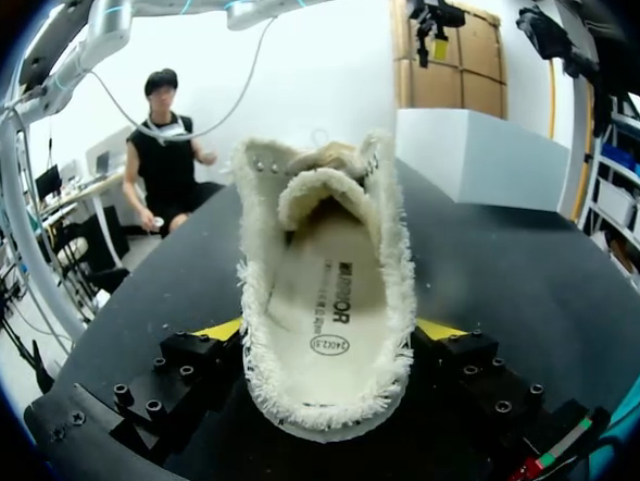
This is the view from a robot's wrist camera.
3000 millimetres — is pixel column 210, row 71 closer than that to the camera?

yep

Could you estimate how far the pale insole seen at column 333, row 309 is from the camera (mm)? No need to be exact. Leave out the unit.

112

Check whether the distance from the camera to pixel column 271, row 343 exceeds 57 millimetres.

yep

Could you estimate how far pixel column 209, row 221 is from the camera (mm)? No need to be exact. Leave out the unit.

271

